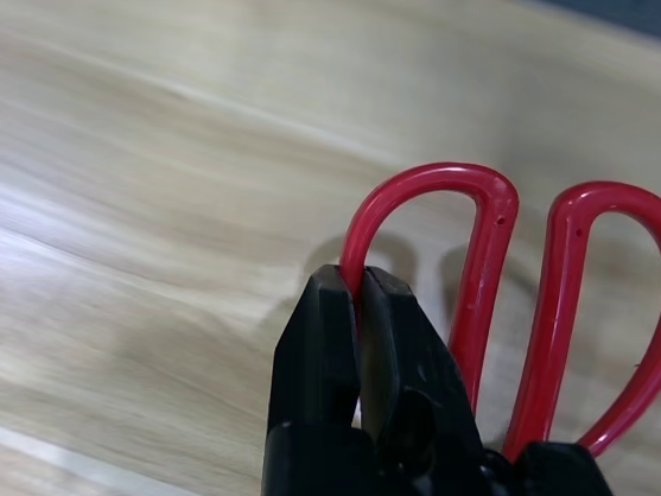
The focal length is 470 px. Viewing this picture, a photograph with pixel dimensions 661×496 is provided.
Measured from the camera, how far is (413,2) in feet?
0.68

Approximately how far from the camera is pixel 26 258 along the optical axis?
0.17 m

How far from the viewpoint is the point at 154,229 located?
17.4 centimetres

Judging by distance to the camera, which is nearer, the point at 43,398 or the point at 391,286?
the point at 391,286

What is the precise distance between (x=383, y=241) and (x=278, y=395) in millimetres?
103

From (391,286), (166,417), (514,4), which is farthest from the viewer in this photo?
(514,4)

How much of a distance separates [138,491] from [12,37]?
19.3cm

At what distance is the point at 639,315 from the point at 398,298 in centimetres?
12.2

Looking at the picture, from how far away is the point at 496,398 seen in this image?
154mm

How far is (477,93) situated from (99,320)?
17.4 centimetres

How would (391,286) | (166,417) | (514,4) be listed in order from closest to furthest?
(391,286) → (166,417) → (514,4)

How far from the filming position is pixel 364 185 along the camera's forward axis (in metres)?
0.18

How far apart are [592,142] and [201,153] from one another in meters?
0.16

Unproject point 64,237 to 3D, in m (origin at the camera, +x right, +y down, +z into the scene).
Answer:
(-0.101, -0.004, 0.173)

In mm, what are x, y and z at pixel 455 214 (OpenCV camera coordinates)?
(47, -13, 179)

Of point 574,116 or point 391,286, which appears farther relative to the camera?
point 574,116

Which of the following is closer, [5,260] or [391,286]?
[391,286]

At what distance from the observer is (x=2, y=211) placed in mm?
175

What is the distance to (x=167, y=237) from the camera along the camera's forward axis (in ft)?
0.57

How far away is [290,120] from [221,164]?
3.3 cm

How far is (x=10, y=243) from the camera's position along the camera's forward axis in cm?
17.2

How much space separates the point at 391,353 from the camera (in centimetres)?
8.5

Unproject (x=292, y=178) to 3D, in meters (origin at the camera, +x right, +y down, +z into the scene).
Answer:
(-0.015, -0.027, 0.182)
